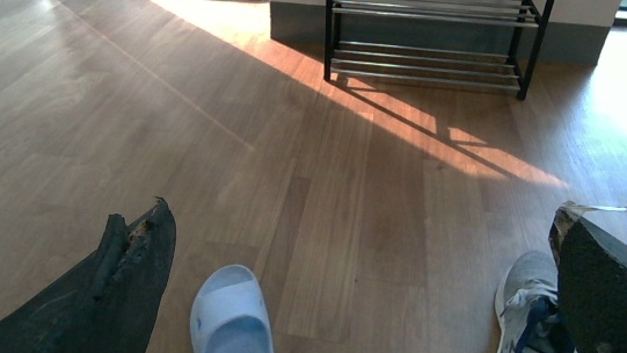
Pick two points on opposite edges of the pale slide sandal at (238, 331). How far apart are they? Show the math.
Physical size ~ 9.7 cm
Edge pixels: (192, 340), (269, 326)
Size in the image = sqrt((269 - 192)**2 + (340 - 326)**2) = 78 px
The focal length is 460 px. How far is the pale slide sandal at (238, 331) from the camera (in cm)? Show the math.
Distance from the camera = focal length * physical size / size in the image = 460 * 9.7 / 78 = 57.2 cm
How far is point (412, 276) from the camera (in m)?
0.688
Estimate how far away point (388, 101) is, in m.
1.073
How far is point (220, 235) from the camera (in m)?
0.741
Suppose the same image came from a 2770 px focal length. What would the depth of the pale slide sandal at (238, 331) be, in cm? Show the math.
Distance from the camera = focal length * physical size / size in the image = 2770 * 9.7 / 78 = 344.5 cm
